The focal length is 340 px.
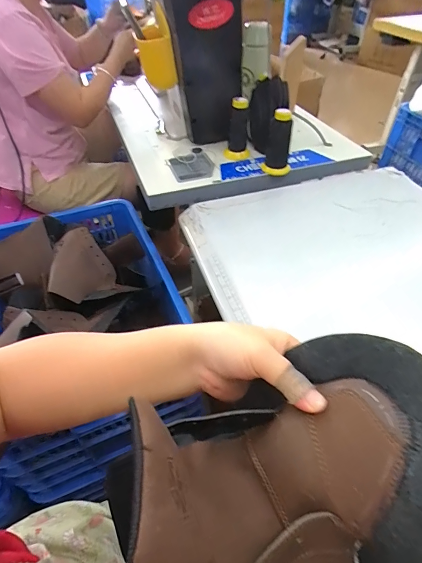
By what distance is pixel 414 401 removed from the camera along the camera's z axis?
0.208m

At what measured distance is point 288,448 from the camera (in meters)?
0.243

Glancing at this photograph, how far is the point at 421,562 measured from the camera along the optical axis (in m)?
0.183

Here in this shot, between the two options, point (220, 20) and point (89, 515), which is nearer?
point (89, 515)

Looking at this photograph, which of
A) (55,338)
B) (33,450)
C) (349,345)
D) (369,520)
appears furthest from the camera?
(33,450)

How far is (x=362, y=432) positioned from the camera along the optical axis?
0.218m

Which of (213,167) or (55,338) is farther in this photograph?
(213,167)

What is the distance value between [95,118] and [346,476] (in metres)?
0.994

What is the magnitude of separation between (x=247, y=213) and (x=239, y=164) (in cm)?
14.0

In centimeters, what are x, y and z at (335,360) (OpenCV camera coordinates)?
(9.2, 5.9, 25.2)

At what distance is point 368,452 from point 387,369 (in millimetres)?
53

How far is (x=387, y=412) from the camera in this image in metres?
0.217

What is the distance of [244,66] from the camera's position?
0.832 meters

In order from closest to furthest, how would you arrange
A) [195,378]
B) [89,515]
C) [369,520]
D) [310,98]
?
[369,520]
[195,378]
[89,515]
[310,98]

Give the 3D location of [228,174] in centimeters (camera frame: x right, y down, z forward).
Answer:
(3.8, -22.6, 72.0)

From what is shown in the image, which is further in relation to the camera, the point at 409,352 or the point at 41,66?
the point at 41,66

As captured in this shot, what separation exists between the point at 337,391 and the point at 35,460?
1.851 feet

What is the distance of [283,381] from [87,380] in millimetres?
168

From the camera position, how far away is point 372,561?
20.7cm

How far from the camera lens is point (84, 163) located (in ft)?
3.397

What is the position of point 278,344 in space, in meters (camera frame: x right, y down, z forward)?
(0.055, 0.051, 0.277)

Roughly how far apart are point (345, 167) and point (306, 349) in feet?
2.042

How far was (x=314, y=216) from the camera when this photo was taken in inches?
27.37
